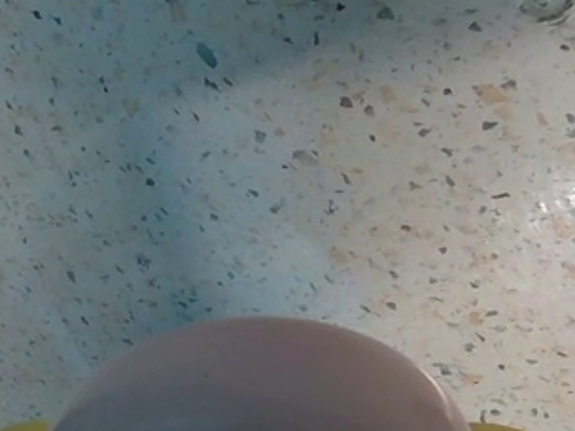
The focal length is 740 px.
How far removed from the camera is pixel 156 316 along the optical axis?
20.8 centimetres

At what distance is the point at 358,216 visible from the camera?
0.511 ft

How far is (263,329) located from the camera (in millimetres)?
78

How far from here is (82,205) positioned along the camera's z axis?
0.625 ft

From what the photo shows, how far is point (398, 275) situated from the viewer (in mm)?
162

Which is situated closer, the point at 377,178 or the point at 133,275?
the point at 377,178

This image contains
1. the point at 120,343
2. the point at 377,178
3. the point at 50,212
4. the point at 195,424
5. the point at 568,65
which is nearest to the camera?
the point at 195,424

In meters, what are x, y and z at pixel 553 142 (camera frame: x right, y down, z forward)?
(0.045, -0.013, 0.128)

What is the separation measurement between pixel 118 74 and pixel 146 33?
0.01 meters

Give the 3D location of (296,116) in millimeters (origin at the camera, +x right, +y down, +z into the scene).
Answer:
(2, -20, 146)

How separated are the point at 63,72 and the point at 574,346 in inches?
4.90

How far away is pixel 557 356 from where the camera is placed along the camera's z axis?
158mm

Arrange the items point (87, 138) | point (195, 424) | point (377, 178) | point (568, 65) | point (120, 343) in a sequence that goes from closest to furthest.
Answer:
point (195, 424) < point (568, 65) < point (377, 178) < point (87, 138) < point (120, 343)

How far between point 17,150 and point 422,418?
0.475 ft

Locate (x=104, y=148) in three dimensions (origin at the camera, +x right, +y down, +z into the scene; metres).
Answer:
(-0.044, -0.016, 0.174)

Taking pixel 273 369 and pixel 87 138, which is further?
pixel 87 138

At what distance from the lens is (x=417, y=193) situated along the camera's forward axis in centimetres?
14.7

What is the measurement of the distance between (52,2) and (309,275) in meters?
0.08

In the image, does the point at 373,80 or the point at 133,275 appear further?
the point at 133,275

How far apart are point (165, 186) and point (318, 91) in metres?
0.05

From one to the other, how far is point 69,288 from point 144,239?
0.04 m

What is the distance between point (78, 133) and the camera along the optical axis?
17.4 centimetres

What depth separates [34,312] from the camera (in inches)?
9.21
